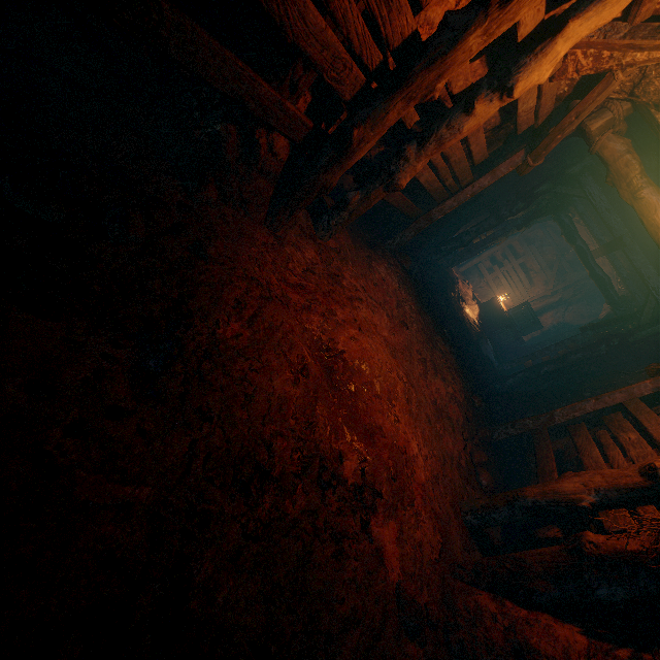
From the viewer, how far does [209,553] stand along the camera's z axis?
1.67 meters

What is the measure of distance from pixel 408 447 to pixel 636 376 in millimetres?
5926

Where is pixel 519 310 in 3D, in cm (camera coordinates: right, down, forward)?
(781, -79, 1362)

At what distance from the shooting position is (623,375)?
6.75 metres

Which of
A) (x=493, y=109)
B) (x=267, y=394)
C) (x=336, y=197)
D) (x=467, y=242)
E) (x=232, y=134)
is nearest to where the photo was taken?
(x=267, y=394)

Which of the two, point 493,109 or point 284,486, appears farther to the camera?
point 493,109

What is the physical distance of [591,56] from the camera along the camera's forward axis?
12.6 feet

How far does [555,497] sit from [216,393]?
365 cm

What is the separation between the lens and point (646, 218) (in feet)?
16.5

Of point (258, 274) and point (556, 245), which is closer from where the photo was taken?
point (258, 274)

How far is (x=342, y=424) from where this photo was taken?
2.82 m

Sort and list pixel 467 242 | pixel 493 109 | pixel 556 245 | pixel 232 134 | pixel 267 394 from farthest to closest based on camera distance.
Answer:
pixel 556 245, pixel 467 242, pixel 493 109, pixel 232 134, pixel 267 394

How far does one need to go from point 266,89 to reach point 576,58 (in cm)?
397

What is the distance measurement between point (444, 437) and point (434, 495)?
1378mm

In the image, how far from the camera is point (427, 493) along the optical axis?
3.42m

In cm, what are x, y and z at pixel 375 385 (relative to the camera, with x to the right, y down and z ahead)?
(49, 59, 354)

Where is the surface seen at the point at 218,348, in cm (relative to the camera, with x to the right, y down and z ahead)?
(-73, 12, 216)

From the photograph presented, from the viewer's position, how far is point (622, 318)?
9.15m

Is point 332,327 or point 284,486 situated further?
point 332,327

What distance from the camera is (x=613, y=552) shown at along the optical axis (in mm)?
2428

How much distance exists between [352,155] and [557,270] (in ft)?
51.7

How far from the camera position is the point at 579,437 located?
4.83 m

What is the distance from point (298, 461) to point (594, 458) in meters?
4.09
